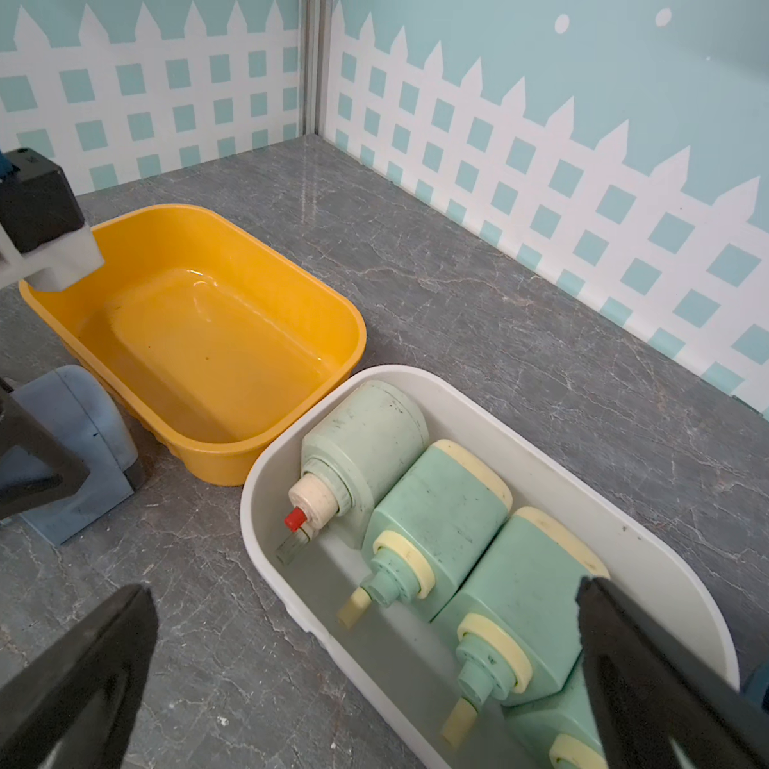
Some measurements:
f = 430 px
Does sliding the yellow box at pixel (211, 334) across to the white bin at pixel (394, 658) bring it closer to the camera or take it farther from the camera? closer
In this view, are the fingertips located to the right of the white bin at pixel (394, 658)? Reply YES or NO. NO
The yellow box at pixel (211, 334) right of jaws? Reply YES or NO. NO
So the gripper's too close to the white bin at pixel (394, 658) — which way should it move in the image, up or down? up
Take the white bin at pixel (394, 658) as the reference point: in the frame, is the yellow box at pixel (211, 334) up or down from it? up
